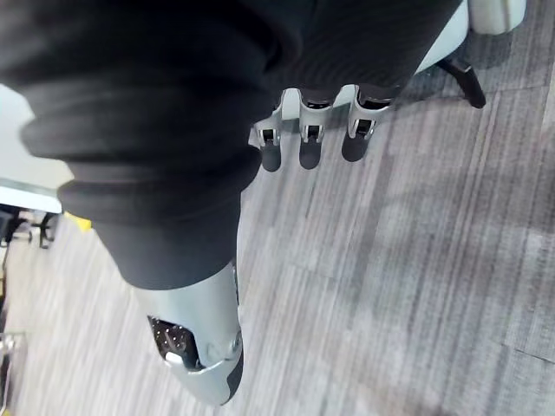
Which is further off, the spot at pixel [110, 22] or the spot at pixel [450, 217]?
A: the spot at pixel [450, 217]
B: the spot at pixel [110, 22]
A

Check which of the spot at pixel [80, 163] and the spot at pixel [549, 120] is farther from the camera.
A: the spot at pixel [549, 120]
B: the spot at pixel [80, 163]
A

distance camera the spot at pixel [418, 198]
A: 5593 mm
B: 558 mm
C: 2594 mm
D: 1203 mm
B

